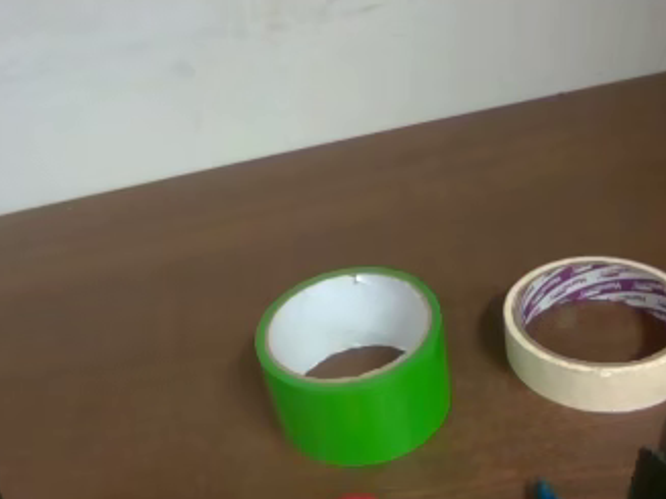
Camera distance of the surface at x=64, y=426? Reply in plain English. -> From where the picture was taken, the surface at x=64, y=426 is about 36.9 centimetres away.
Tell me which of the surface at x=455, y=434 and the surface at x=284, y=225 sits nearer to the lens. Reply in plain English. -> Of the surface at x=455, y=434 and the surface at x=284, y=225, nearest the camera position is the surface at x=455, y=434.
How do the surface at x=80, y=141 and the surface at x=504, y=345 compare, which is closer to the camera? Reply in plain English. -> In this photo, of the surface at x=80, y=141 and the surface at x=504, y=345, the one closer to the camera is the surface at x=504, y=345.
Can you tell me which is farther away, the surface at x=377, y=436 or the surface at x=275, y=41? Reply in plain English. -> Seen from the camera, of the surface at x=377, y=436 and the surface at x=275, y=41 the further one is the surface at x=275, y=41.
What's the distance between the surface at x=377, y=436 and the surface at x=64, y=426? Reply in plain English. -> The distance separating the surface at x=377, y=436 and the surface at x=64, y=426 is roughly 18.5 centimetres.
